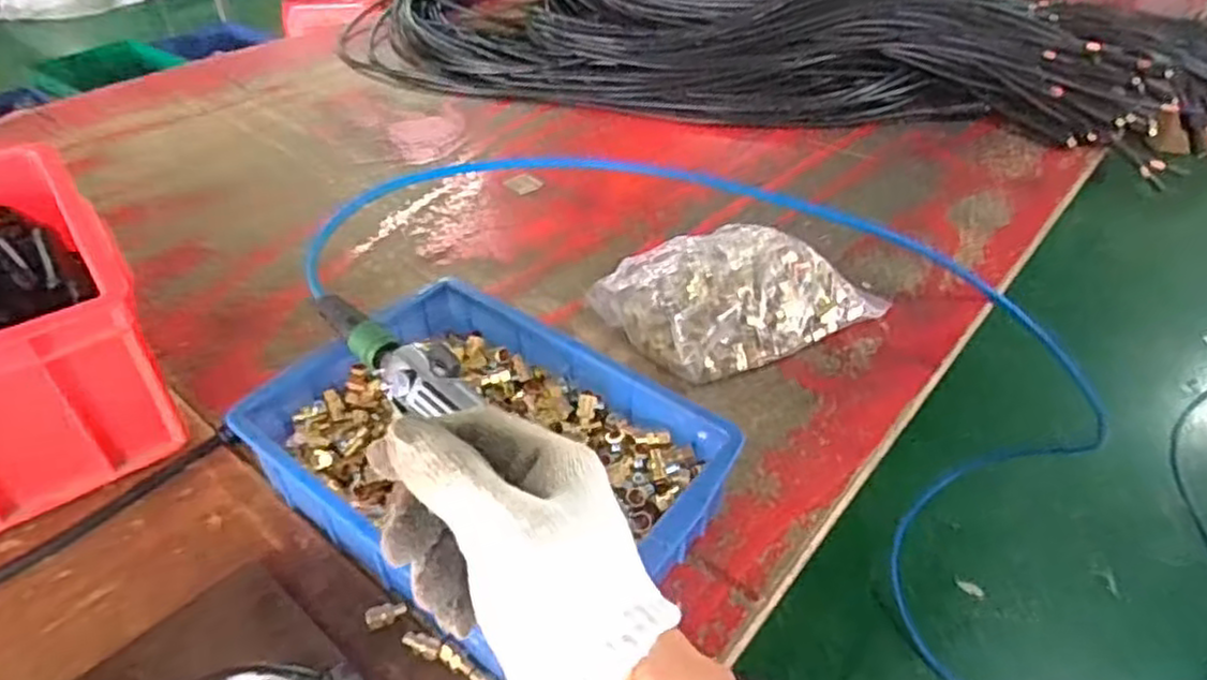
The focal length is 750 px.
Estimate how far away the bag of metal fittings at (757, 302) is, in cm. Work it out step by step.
Edges: (587, 293), (889, 308)
True size ≈ 27.3 cm
Size in the image = √((889 − 587)² + (308 − 293)²) = 302 px
Depth = focal length × true size / size in the image = 750 × 27.3 / 302 = 67.8 cm
